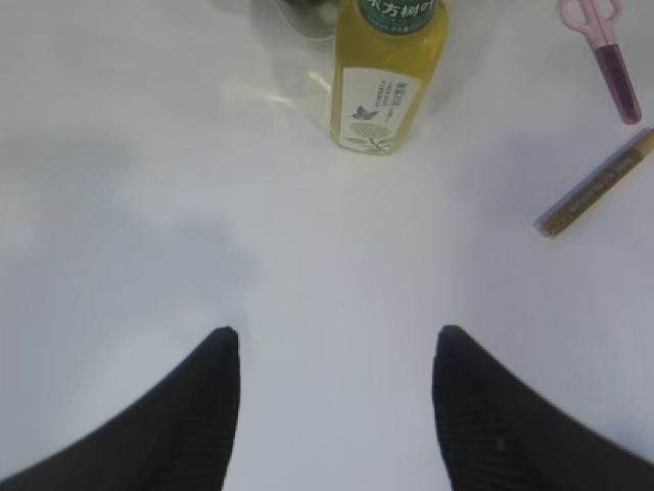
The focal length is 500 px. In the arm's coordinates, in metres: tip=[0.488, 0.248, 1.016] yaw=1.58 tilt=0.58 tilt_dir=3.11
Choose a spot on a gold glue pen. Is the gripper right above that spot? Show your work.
Gold glue pen: at (599, 184)
Spot straight below the gripper: (320, 346)
Gap right in the picture ≈ 0.205 m
Gap up in the picture ≈ 0.121 m
Picture right, in the arm's axes = (cos(yaw), sin(yaw)) = (cos(1.58), sin(1.58)) = (-0.009, 1.000)
Picture up, in the arm's axes = (-sin(yaw), cos(yaw)) = (-1.000, -0.009)
Move = gap right · picture right + gap up · picture up = 0.205 · (-0.009, 1.000) + 0.121 · (-1.000, -0.009) = (-0.123, 0.204) m
Target = tip + move = (0.488, 0.248) + (-0.123, 0.204) = (0.365, 0.452) m
Length of the move = √((-0.123)² + 0.204²) = 0.238 m
Lined up (within 0.02 m)? 0.238 ≥ 0.02, so no
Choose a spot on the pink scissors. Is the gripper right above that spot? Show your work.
Pink scissors: at (607, 50)
Spot straight below the gripper: (320, 346)
Gap right in the picture ≈ 0.225 m
Gap up in the picture ≈ 0.234 m
Picture right, in the arm's axes = (cos(yaw), sin(yaw)) = (cos(1.58), sin(1.58)) = (-0.009, 1.000)
Picture up, in the arm's axes = (-sin(yaw), cos(yaw)) = (-1.000, -0.009)
Move = gap right · picture right + gap up · picture up = 0.225 · (-0.009, 1.000) + 0.234 · (-1.000, -0.009) = (-0.236, 0.223) m
Target = tip + move = (0.488, 0.248) + (-0.236, 0.223) = (0.252, 0.471) m
Length of the move = √((-0.236)² + 0.223²) = 0.325 m
Lined up (within 0.02 m)? 0.325 ≥ 0.02, so no
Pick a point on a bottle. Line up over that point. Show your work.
Bottle: at (388, 76)
Spot straight below the gripper: (320, 346)
Gap right in the picture ≈ 0.031 m
Gap up in the picture ≈ 0.142 m
Picture right, in the arm's axes = (cos(yaw), sin(yaw)) = (cos(1.58), sin(1.58)) = (-0.009, 1.000)
Picture up, in the arm's axes = (-sin(yaw), cos(yaw)) = (-1.000, -0.009)
Move = gap right · picture right + gap up · picture up = 0.031 · (-0.009, 1.000) + 0.142 · (-1.000, -0.009) = (-0.142, 0.030) m
Target = tip + move = (0.488, 0.248) + (-0.142, 0.030) = (0.346, 0.278) m
Length of the move = √((-0.142)² + 0.030²) = 0.145 m
Lined up before moving (within 0.02 m)? 0.145 ≥ 0.02, so no
